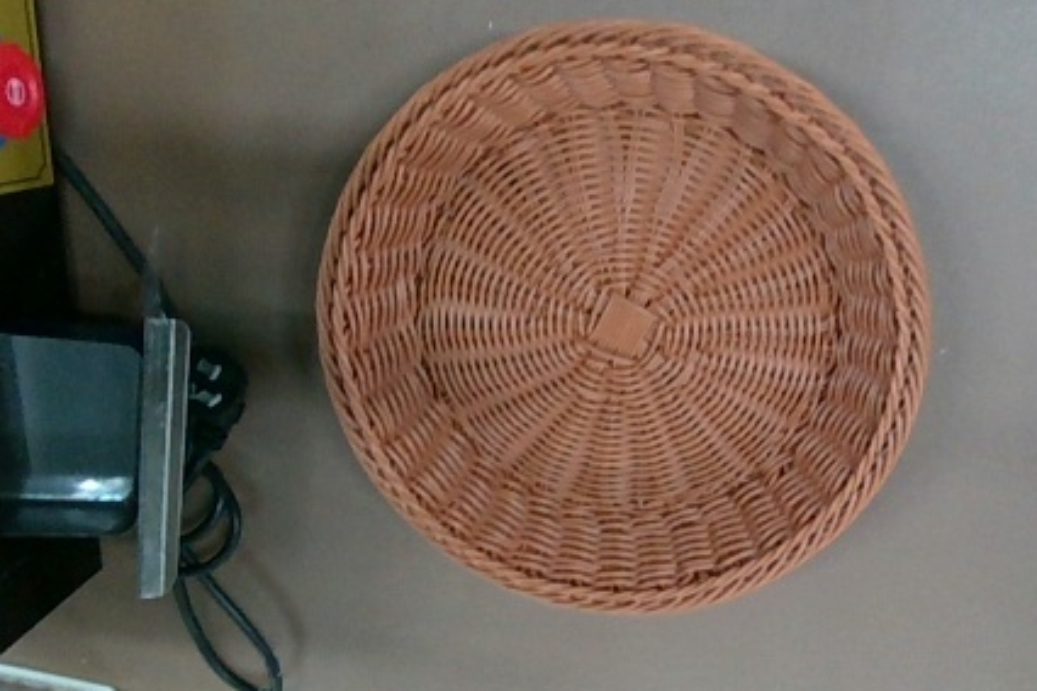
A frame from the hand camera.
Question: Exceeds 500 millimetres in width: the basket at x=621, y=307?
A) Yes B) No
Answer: B

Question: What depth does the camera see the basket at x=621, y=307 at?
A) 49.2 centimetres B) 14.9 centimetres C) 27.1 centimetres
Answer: A

